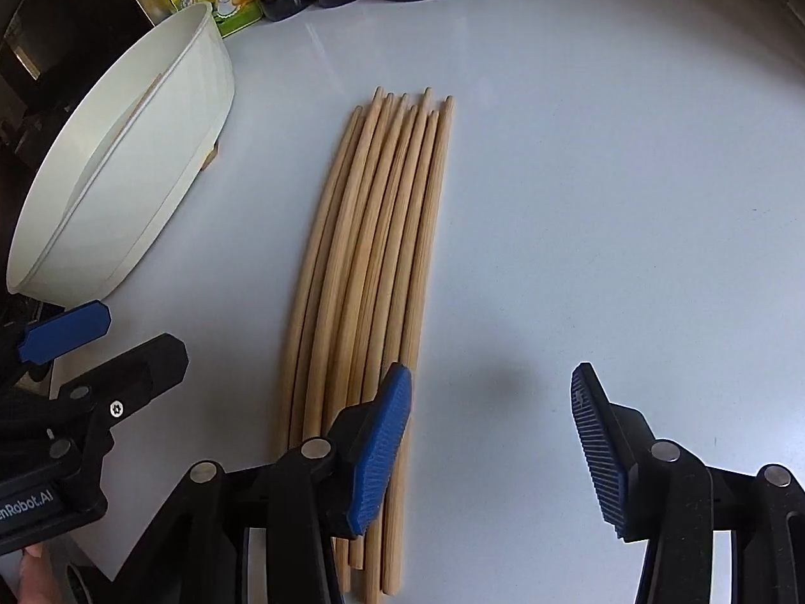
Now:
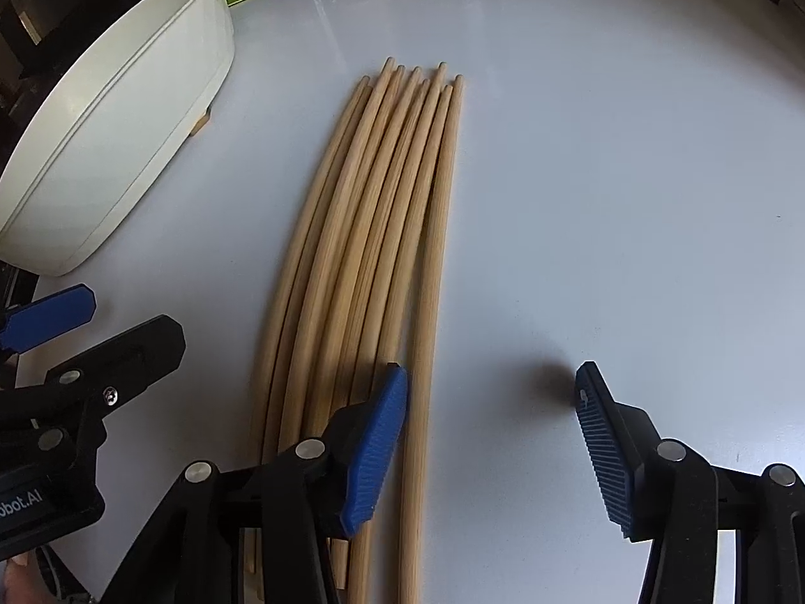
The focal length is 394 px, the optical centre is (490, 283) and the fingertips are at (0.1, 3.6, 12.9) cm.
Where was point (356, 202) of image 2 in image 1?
[357, 226]
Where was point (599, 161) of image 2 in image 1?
[580, 169]
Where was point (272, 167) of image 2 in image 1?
[280, 196]
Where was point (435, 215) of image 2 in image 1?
[428, 233]
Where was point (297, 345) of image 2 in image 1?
[315, 347]
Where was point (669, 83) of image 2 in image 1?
[648, 85]
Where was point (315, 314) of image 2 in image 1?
[328, 324]
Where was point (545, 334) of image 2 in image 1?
[537, 334]
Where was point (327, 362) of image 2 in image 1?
[342, 362]
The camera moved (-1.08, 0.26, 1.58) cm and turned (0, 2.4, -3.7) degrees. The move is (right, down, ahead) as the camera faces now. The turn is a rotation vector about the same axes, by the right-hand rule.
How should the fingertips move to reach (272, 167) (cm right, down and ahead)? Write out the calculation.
In image 1: (280, 196)
Lens distortion: too large to triangulate
Estimated depth ≈ 17.0 cm
Right of the camera ≈ -11.0 cm
Down from the camera ≈ -5.8 cm
From the fingertips = (right, down, depth) − fingertips = (-11.0, -5.8, 17.0) − (0.1, 3.6, 12.9) = (-11.1, -9.4, 4.1) cm
Between the fingers? no
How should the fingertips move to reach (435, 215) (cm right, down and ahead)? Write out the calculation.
In image 1: (428, 233)
Lens distortion: small
Without the rotation = (428, 233) rotated by (0, -2.4, 3.7) degrees = (414, 228)
Shift in x = 414 − 435 = -21 px
Pixels from centre = 414 − 490 = -76 px
Depth = (focal length × move right − pixels from centre × move ahead) / shift = (394 × (-1.08) − (-76) × 1.58) / (-21) = (-425.52 − (-120.08)) / (-21) = -305.44 / (-21) = 14.5 cm
Right of the camera = (x − centre x) × depth / focal length = (435 − 490) × 14.5 / 394 = -2.0 cm
Down from the camera = (y − centre y) × depth / focal length = (215 − 283) × 14.5 / 394 = -2.5 cm
From the fingertips = (right, down, depth) − fingertips = (-2.0, -2.5, 14.5) − (0.1, 3.6, 12.9) = (-2.1, -6.1, 1.6) cm
Between the fingers? no
